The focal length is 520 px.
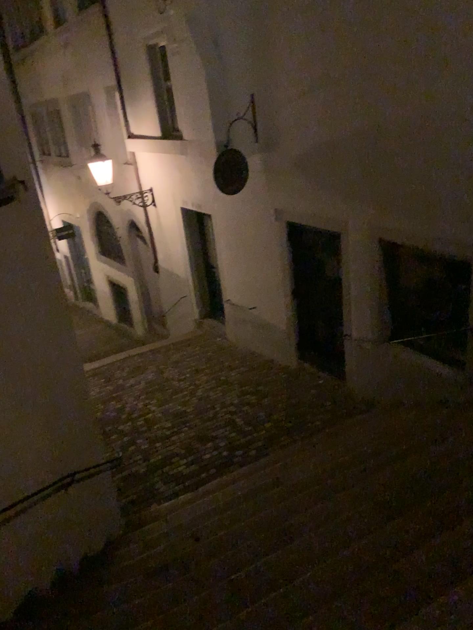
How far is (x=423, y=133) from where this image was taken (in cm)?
462

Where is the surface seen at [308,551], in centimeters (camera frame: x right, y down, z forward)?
(41, 137, 294)

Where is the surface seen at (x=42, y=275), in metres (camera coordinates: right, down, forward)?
(-1.34, -0.22, 3.60)

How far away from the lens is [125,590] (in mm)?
3297

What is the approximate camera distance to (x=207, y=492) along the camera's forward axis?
4820 mm

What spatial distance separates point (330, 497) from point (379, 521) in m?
0.74

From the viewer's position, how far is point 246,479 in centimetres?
475

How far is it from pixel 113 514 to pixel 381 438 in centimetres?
248

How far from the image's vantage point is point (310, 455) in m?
4.93

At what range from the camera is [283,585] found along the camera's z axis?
2619 mm

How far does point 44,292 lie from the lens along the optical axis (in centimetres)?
363

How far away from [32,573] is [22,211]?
238 centimetres

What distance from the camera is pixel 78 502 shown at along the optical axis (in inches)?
157

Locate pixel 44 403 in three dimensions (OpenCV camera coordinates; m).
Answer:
(-1.33, 0.66, 3.62)

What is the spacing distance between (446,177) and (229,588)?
3.78 m

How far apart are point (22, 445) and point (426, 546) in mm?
2477

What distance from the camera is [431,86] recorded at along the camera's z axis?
171 inches
